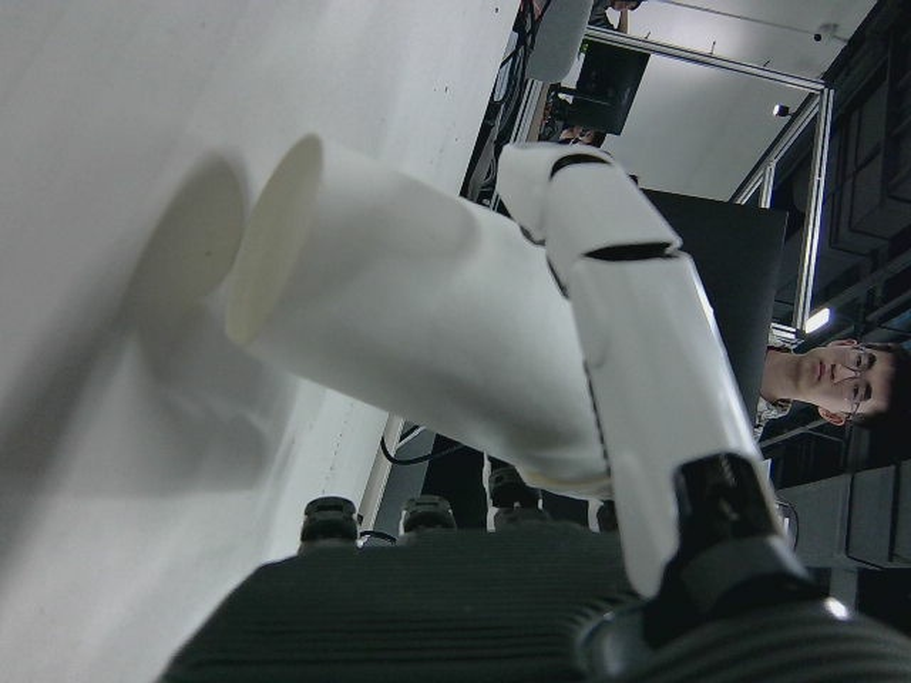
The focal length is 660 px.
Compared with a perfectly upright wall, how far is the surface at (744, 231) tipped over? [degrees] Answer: 4
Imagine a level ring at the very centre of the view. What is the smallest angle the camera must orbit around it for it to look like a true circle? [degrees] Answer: 85
